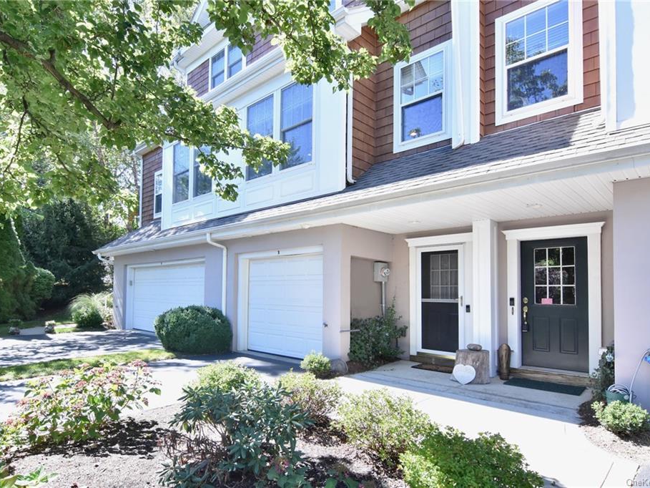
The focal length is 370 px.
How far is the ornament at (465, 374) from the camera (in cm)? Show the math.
Edge pixels: (451, 374), (475, 374)
True size ≈ 35.5 cm
Apparent size = 475 - 451 = 24 px
Distance = focal length · true size / apparent size = 370 · 35.5 / 24 = 547.3 cm
